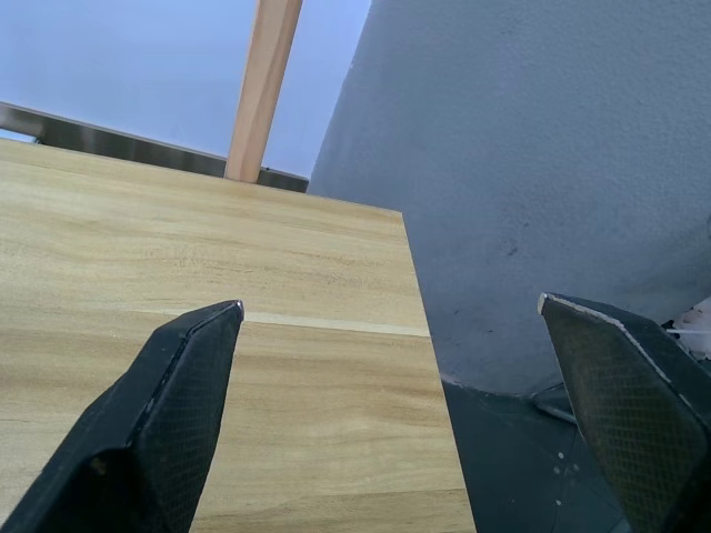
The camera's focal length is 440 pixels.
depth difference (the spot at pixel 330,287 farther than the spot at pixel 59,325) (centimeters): 7
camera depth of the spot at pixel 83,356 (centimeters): 19
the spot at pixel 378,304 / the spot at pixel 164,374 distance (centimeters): 20
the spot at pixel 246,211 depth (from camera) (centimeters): 30
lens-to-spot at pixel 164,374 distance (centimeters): 7
